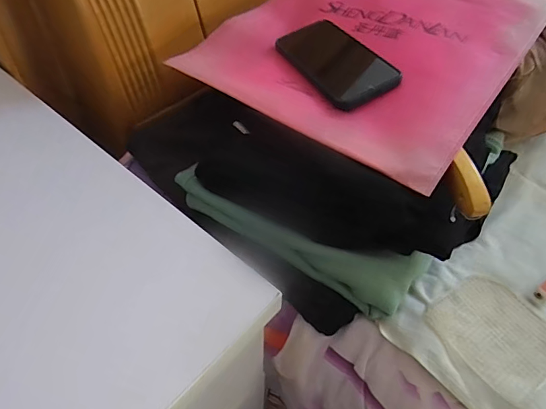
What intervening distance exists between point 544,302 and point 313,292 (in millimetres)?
243

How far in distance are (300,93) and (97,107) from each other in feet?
0.948

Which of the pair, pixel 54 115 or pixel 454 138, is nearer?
pixel 454 138

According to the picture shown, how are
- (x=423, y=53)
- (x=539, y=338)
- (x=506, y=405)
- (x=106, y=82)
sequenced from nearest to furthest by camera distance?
1. (x=506, y=405)
2. (x=539, y=338)
3. (x=423, y=53)
4. (x=106, y=82)

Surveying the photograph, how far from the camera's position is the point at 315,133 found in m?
0.391

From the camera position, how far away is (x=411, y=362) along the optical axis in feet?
1.257

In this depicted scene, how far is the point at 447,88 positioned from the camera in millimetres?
416

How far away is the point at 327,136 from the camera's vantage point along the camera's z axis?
0.389 m

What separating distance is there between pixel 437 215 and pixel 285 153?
151mm

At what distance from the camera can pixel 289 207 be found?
1.351 ft

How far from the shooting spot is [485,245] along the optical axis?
471 mm

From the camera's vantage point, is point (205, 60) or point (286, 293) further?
point (205, 60)

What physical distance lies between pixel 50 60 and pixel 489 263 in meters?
0.587

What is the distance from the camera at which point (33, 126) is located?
0.455m

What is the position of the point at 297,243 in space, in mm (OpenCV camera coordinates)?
(25, 39, 415)

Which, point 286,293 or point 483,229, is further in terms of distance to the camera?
point 483,229

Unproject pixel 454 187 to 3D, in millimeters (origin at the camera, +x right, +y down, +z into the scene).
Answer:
(155, -15, 357)

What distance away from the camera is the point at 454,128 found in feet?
1.249

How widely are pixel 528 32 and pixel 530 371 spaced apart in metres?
0.357

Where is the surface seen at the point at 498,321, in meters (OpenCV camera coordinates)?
(0.223, 0.116, 0.412)

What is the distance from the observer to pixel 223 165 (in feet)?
1.412

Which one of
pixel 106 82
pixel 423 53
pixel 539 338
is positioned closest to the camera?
pixel 539 338

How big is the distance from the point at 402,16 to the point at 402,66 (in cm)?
10.0
